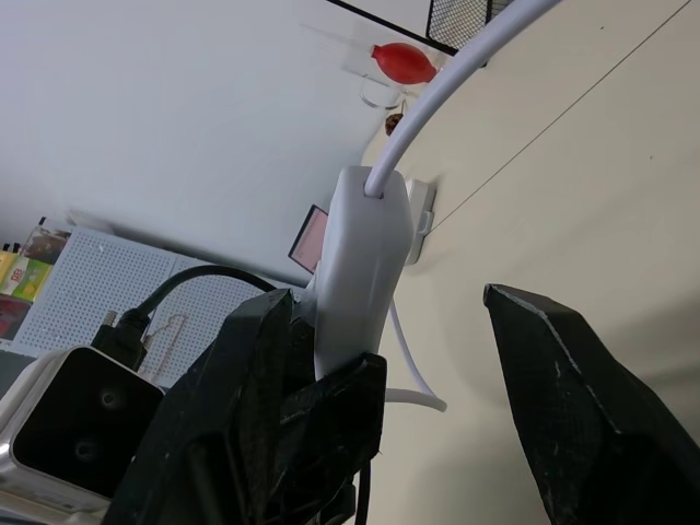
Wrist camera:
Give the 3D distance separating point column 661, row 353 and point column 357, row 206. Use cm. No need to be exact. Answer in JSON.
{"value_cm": 14}
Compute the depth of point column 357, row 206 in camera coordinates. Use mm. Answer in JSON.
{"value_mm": 89}
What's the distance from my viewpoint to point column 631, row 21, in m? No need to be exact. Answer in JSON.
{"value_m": 0.23}
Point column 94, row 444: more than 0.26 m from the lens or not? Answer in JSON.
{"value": false}
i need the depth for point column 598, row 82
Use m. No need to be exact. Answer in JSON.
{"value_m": 0.24}
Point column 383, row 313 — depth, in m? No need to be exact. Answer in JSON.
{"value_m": 0.10}
